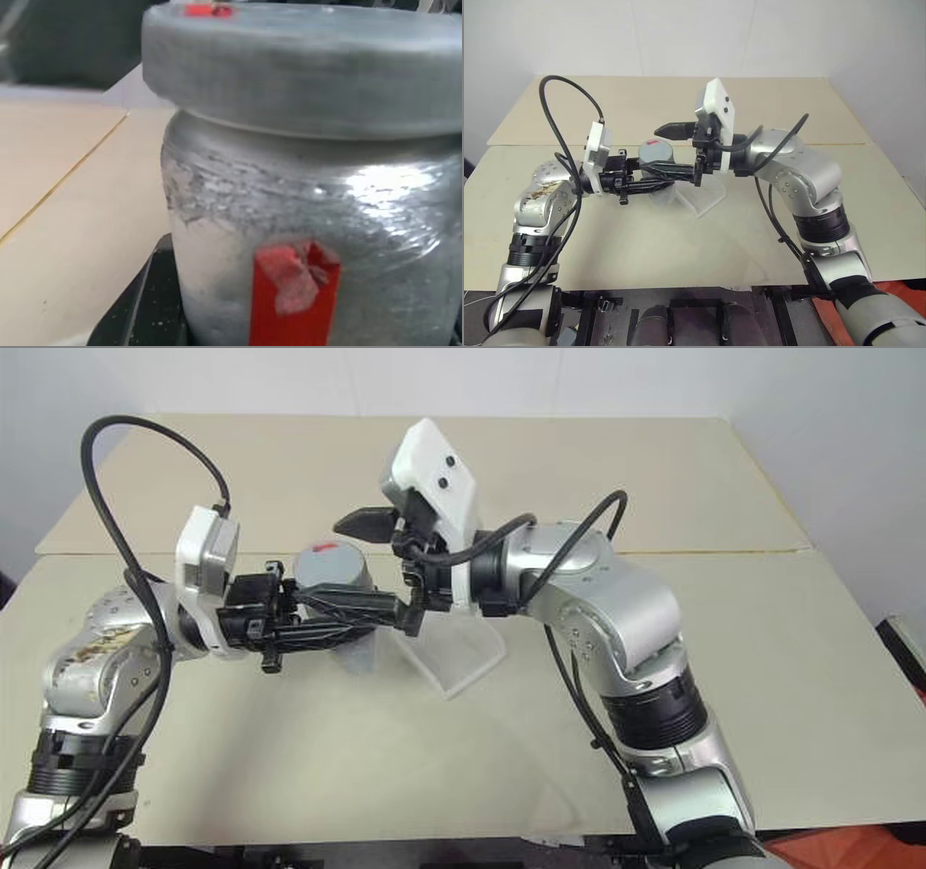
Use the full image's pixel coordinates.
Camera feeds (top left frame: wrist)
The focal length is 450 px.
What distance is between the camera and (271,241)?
0.054 meters

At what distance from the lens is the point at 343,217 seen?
0.052m

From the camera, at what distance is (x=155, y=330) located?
0.062 meters

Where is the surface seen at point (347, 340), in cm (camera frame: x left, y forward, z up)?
(-1.5, 5.4, -2.1)

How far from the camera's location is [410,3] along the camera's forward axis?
9.8cm

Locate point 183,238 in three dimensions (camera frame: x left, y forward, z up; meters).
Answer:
(0.006, 0.060, -0.009)

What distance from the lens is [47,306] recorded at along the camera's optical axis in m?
0.312

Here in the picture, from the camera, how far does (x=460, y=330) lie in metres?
0.061

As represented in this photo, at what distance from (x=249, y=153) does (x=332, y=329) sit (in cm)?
2.4

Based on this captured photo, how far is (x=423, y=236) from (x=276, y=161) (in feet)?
0.066

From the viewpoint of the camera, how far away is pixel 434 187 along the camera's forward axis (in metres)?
0.054

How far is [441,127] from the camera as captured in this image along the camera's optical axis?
51 mm

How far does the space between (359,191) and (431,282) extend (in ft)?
0.052

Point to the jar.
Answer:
(323, 278)
